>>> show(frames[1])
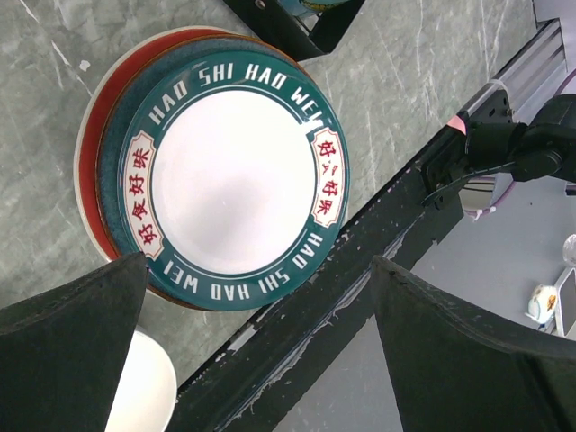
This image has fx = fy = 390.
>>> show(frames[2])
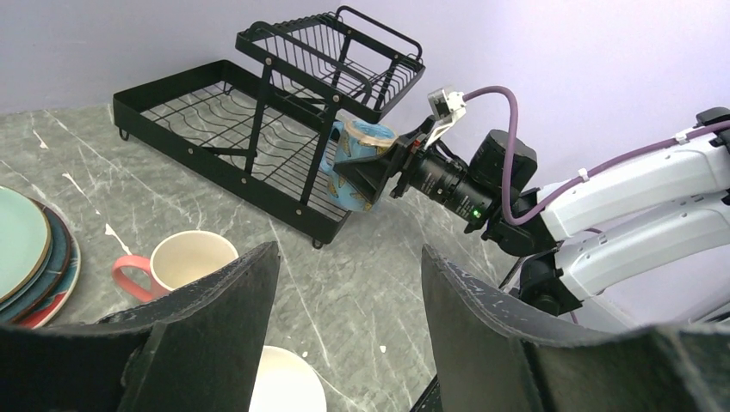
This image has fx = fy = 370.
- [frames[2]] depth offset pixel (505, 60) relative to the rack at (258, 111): 23.9 cm
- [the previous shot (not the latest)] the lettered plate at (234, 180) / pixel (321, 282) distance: 16.7 cm
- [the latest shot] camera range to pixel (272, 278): 13.9 cm
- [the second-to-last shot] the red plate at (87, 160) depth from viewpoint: 24.3 cm
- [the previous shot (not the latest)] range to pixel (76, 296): 9.7 cm
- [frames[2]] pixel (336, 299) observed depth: 52.5 cm
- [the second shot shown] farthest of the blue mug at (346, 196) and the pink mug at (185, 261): the blue mug
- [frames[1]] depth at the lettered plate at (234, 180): 31.3 cm
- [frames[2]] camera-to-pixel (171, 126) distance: 65.1 cm
